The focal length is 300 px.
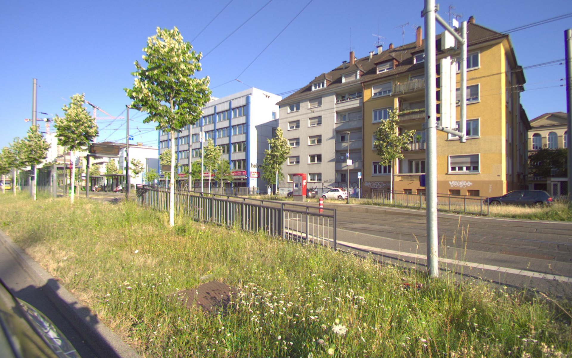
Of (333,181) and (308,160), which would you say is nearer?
(333,181)

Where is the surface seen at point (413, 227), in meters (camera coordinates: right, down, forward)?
(4.61, 1.67, 10.39)

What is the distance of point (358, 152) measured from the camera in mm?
40972

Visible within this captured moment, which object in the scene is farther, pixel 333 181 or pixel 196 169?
pixel 196 169

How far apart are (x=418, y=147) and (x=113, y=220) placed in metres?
30.9

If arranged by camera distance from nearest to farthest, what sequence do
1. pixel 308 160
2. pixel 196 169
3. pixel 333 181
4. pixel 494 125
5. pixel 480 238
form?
pixel 480 238, pixel 494 125, pixel 333 181, pixel 308 160, pixel 196 169

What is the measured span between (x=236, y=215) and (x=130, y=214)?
12.9 feet

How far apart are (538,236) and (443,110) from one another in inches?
1012

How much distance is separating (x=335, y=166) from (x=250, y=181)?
18.6 meters

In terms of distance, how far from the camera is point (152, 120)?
756 centimetres

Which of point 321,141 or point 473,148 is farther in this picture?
point 321,141

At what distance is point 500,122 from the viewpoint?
90.0 feet

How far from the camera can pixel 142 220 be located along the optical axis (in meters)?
9.04

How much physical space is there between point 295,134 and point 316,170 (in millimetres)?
6930

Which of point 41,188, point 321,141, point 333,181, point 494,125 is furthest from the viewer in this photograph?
point 321,141

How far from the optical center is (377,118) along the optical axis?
3834 centimetres

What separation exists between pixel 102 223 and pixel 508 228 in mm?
13024

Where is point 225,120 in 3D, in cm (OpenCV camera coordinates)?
(-1138, -1114, 5983)

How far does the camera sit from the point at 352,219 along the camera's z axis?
12.4 metres

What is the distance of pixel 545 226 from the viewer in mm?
10495

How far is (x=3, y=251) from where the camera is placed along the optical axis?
21.6 feet

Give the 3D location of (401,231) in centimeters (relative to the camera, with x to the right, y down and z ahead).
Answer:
(374, 161, 929)

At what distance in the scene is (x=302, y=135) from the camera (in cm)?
4614
